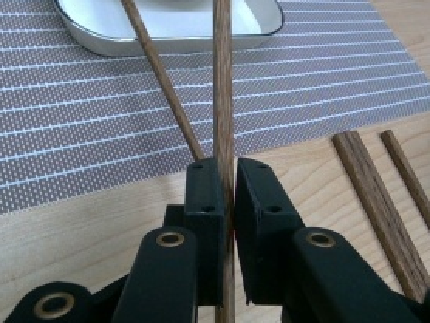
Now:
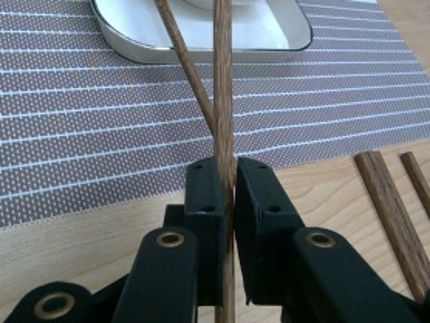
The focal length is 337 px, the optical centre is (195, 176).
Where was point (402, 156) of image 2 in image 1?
[382, 135]
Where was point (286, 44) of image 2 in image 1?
[259, 29]
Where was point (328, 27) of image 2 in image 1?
[301, 10]
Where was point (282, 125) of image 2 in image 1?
[255, 110]
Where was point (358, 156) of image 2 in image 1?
[335, 137]
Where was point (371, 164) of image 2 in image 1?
[349, 144]
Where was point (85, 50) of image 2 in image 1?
[52, 46]
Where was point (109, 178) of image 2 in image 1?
[76, 170]
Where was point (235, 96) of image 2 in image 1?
[207, 84]
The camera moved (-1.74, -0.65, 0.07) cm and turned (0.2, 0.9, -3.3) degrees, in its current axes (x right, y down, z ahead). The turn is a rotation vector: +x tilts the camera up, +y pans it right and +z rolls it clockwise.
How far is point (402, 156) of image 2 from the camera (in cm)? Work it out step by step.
Match in image 1: (382, 135)
Lens distortion: small
Without the rotation = (382, 135) rotated by (-0.2, -0.9, 3.3) degrees = (377, 147)
Shift in x = 377 − 402 = -25 px
Pixels from centre = 377 − 195 = 182 px
Depth = (focal length × move right − pixels from centre × move ahead) / shift = (337 × (-1.74) − 182 × 0.07) / (-25) = (-586.38 − 12.74) / (-25) = -599.12 / (-25) = 24.0 cm
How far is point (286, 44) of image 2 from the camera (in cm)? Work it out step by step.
Match in image 1: (259, 29)
Lens distortion: small
Without the rotation = (259, 29) rotated by (-0.2, -0.9, 3.3) degrees = (262, 35)
Shift in x = 262 − 286 = -24 px
Pixels from centre = 262 − 195 = 67 px
Depth = (focal length × move right − pixels from centre × move ahead) / shift = (337 × (-1.74) − 67 × 0.07) / (-24) = (-586.38 − 4.69) / (-24) = -591.07 / (-24) = 24.6 cm
